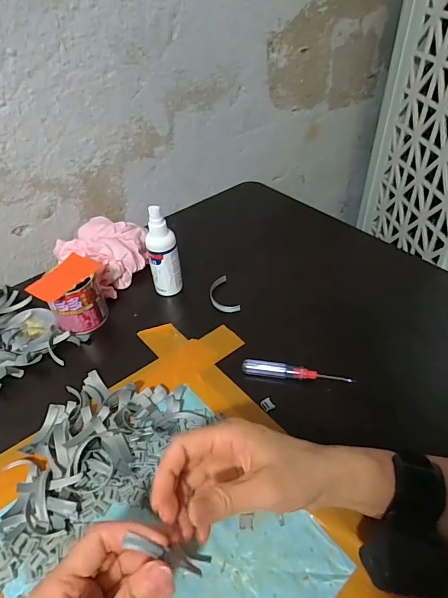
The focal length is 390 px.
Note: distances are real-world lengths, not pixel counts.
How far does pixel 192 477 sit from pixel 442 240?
0.64m

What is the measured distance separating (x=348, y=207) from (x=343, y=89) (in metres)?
0.33

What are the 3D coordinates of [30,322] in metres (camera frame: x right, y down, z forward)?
(-0.251, 0.031, 0.500)

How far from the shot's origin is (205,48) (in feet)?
1.95

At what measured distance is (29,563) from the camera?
0.31 metres

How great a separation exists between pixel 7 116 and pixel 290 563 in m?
0.56

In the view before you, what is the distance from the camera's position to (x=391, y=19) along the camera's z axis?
801mm

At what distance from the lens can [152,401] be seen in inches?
16.39

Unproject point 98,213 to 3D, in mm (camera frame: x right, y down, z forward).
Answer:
(-200, -137, 616)

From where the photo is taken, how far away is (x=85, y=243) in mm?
540

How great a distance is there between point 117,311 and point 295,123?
1.831 ft

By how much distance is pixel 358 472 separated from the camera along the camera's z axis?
28.6 cm

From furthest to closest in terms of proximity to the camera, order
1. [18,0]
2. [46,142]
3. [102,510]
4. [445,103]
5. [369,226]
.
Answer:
1. [369,226]
2. [445,103]
3. [46,142]
4. [18,0]
5. [102,510]

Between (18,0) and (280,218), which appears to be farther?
(280,218)

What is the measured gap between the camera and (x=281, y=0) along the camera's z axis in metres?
0.64

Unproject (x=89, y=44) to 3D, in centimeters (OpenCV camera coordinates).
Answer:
(-17.0, -32.1, 48.8)

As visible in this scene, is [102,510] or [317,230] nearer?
[102,510]

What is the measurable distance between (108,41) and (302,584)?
625 millimetres

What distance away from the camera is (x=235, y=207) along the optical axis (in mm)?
706

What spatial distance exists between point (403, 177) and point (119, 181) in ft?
1.86

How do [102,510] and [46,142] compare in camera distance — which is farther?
[46,142]

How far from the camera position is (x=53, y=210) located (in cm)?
56.4

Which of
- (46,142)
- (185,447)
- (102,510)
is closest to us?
(185,447)
